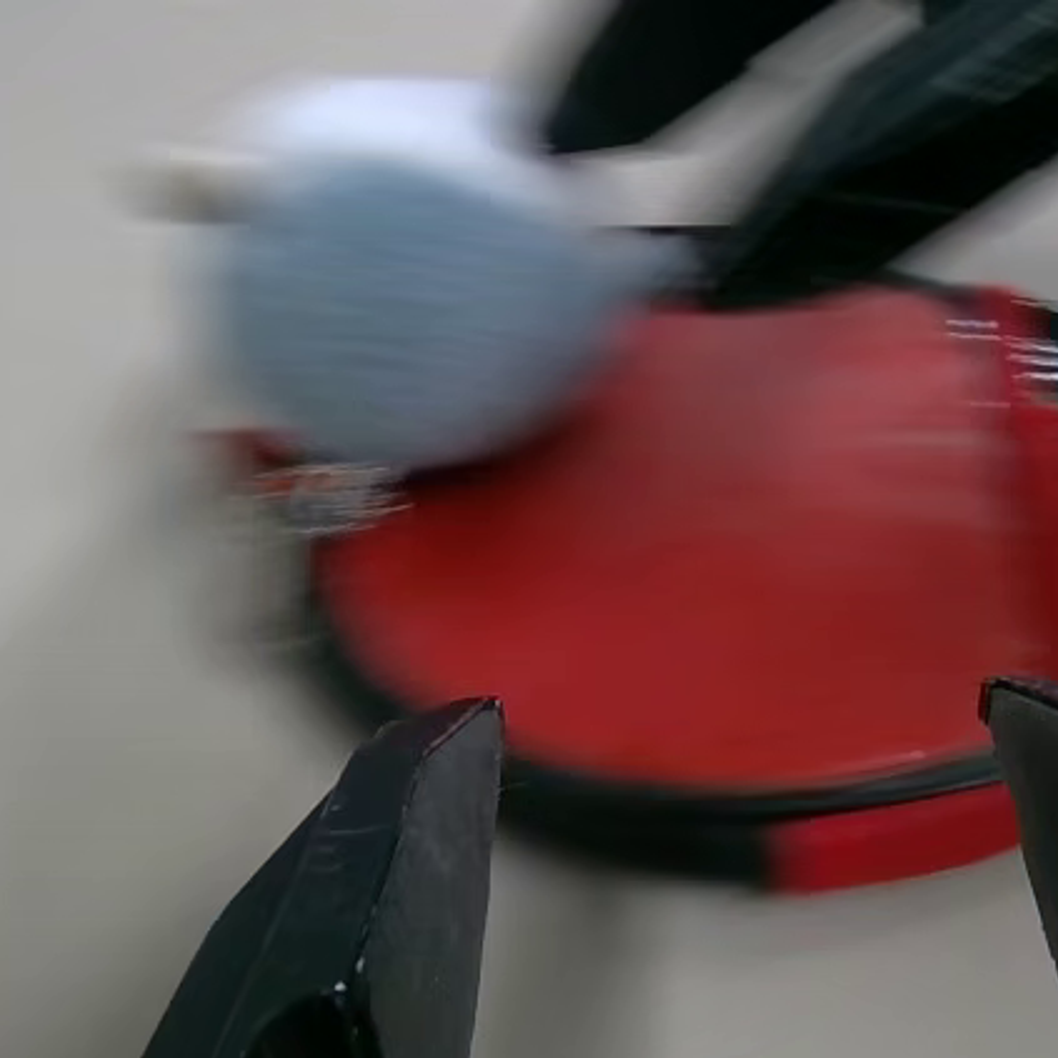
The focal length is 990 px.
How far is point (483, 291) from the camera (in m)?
0.162
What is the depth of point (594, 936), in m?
0.153
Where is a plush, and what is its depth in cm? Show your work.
Pixel: (401, 278)
Opposite edges: (252, 404), (516, 117)
Apparent span = sqrt((516 - 252)^2 + (404 - 117)^2) = 390 px
True span ≈ 6.6 cm
Distance = focal length * true span / apparent span = 990 * 6.6 / 390 = 16.8 cm
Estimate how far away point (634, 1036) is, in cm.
14.5
